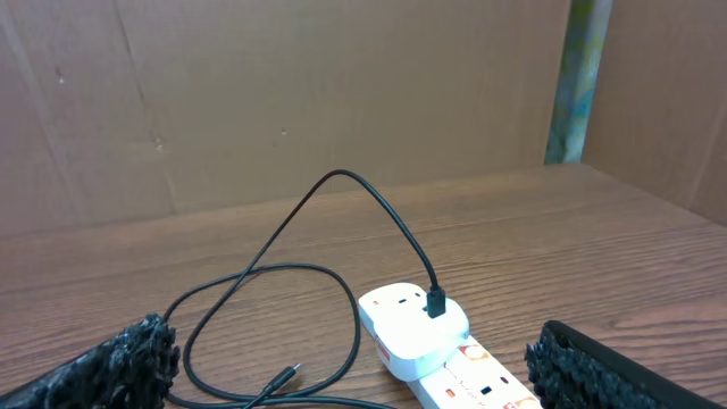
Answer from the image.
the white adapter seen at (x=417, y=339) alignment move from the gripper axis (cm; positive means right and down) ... (4.0, 12.8)
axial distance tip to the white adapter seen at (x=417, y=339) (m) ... 0.129
